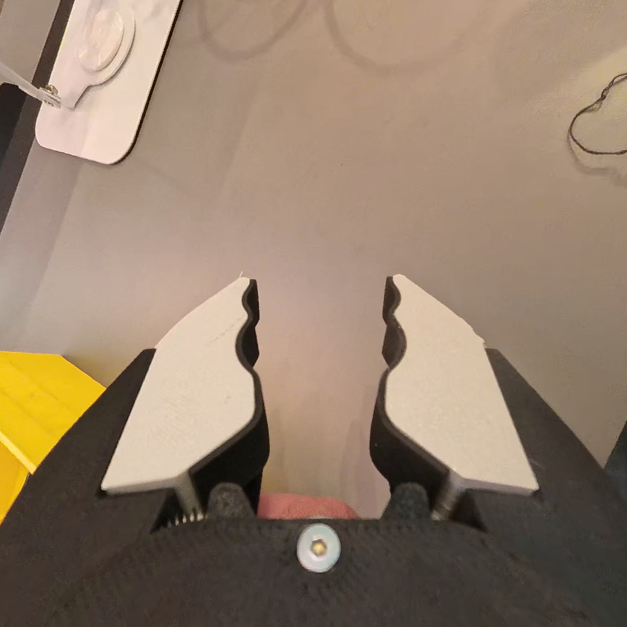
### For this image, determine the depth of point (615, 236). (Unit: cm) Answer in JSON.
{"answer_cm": 16.6}

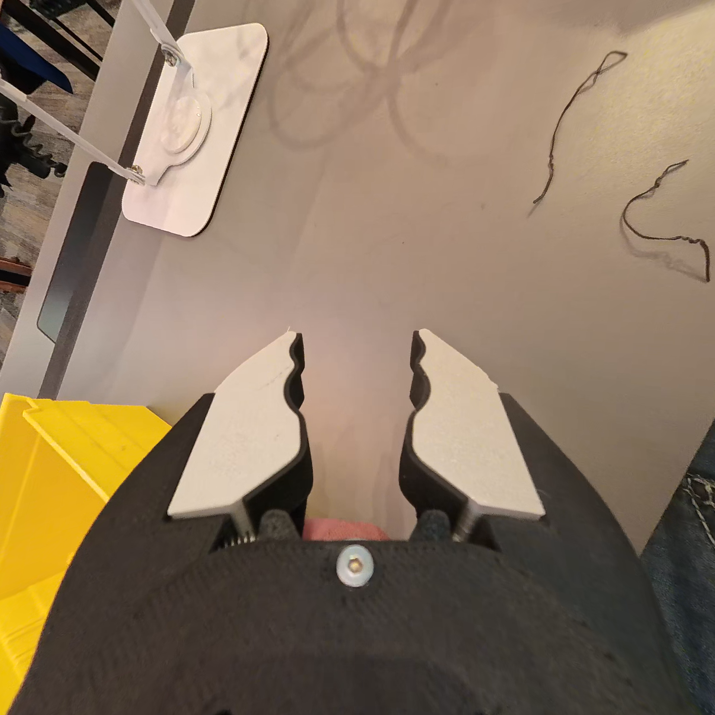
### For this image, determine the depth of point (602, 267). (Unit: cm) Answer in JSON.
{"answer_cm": 17.2}

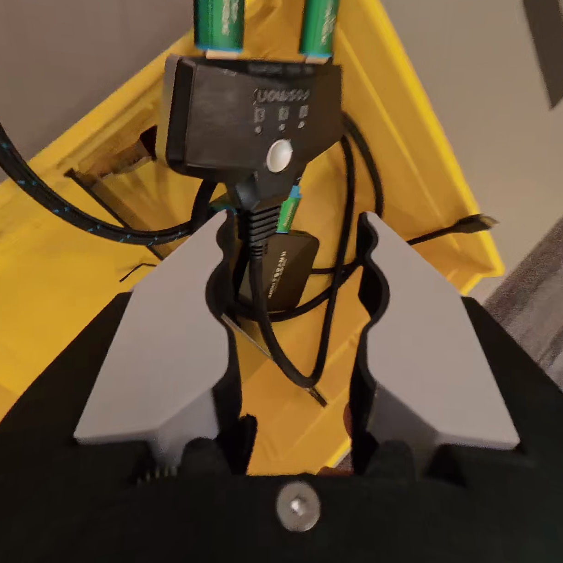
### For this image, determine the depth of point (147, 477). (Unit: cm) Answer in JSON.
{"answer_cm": 6.4}

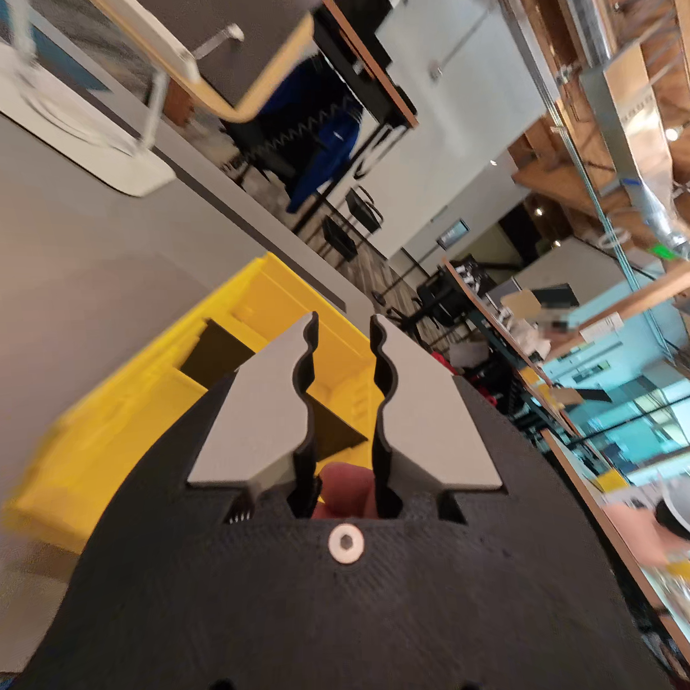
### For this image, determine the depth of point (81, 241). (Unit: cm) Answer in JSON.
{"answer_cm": 29.7}

